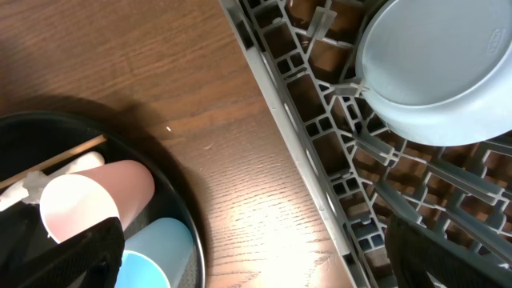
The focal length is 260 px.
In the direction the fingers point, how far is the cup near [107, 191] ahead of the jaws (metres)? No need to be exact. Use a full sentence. Projected onto the approach axis, the distance from the fingertips to the cup near [107, 191] comes to 0.11 metres.
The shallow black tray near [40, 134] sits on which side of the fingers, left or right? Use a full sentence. For alignment with the shallow black tray near [40, 134], the direction of travel is left.
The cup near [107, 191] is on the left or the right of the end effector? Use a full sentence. Aligning the TCP with the cup near [107, 191] requires a shift to the left.
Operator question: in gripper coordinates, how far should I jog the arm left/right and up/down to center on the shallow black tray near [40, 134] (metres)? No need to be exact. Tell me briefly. Move 0.26 metres to the left and 0.05 metres down.
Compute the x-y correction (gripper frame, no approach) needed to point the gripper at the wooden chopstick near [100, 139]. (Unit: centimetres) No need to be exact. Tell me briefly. Move 17 centimetres to the left and 5 centimetres down.
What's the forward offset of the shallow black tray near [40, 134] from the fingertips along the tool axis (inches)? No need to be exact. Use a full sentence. The forward offset of the shallow black tray near [40, 134] from the gripper's fingertips along the tool axis is 8 inches.
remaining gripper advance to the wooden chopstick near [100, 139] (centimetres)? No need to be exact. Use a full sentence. The wooden chopstick near [100, 139] lies ahead of the gripper tips, along the gripper axis, by 19 centimetres.
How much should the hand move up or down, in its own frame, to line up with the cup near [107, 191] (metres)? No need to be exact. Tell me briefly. Go 0.06 metres down.
